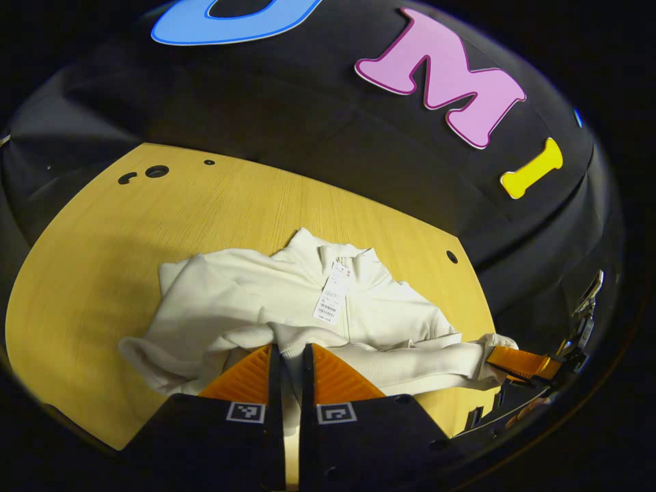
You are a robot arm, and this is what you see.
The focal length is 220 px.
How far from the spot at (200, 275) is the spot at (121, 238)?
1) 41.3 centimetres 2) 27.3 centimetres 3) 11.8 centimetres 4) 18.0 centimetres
4
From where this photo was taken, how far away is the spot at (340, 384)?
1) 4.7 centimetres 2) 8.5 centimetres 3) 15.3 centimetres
2
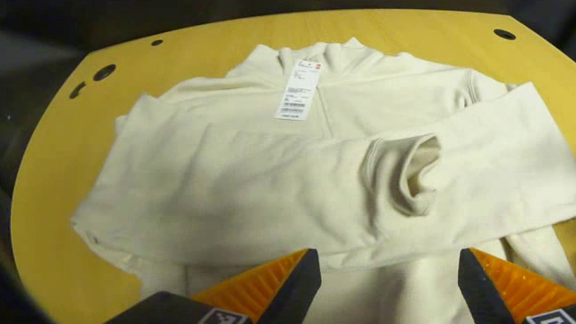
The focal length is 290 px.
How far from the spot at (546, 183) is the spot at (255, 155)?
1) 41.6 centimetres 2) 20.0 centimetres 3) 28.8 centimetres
3
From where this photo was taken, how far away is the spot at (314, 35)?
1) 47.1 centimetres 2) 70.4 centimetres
1
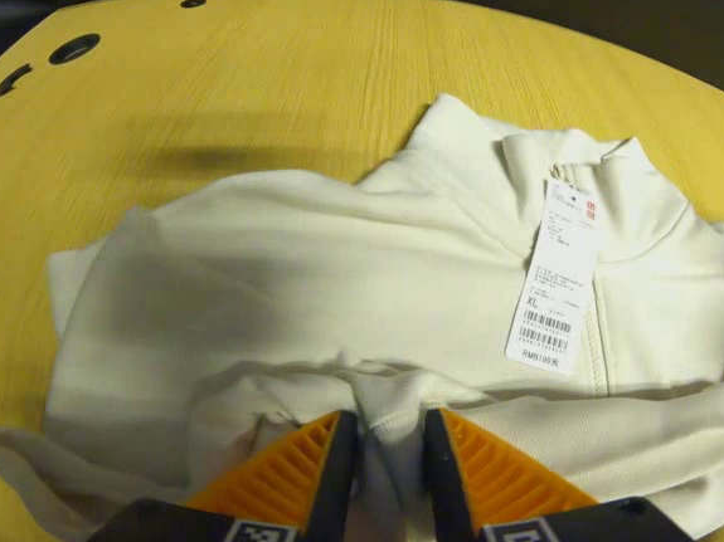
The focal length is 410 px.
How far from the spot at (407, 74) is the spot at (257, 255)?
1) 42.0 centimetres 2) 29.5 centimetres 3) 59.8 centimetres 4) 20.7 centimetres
4
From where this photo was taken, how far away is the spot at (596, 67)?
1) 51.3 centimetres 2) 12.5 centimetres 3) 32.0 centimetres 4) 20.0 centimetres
3
